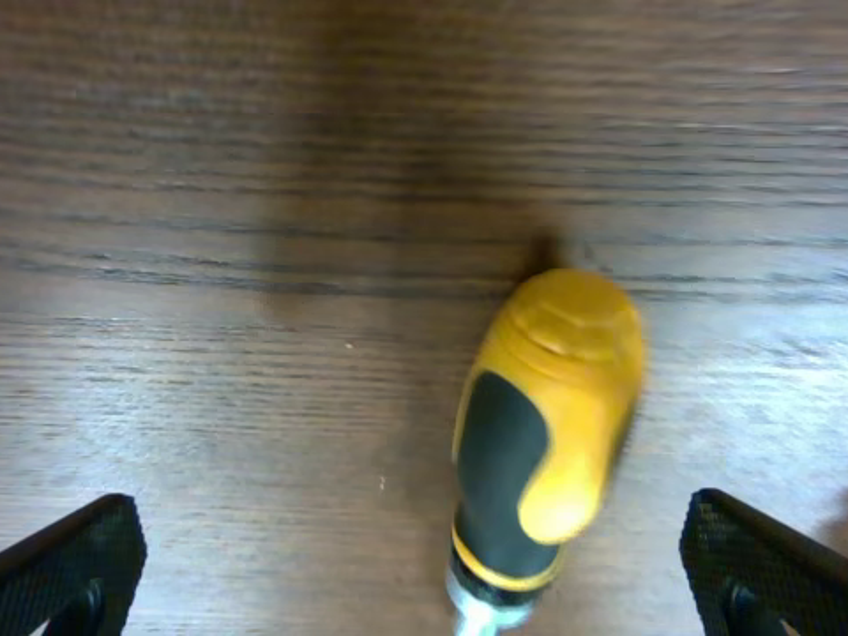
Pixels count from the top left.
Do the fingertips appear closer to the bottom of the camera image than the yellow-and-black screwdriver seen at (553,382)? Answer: yes
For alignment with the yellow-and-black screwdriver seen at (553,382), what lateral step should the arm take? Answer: right by 22 millimetres
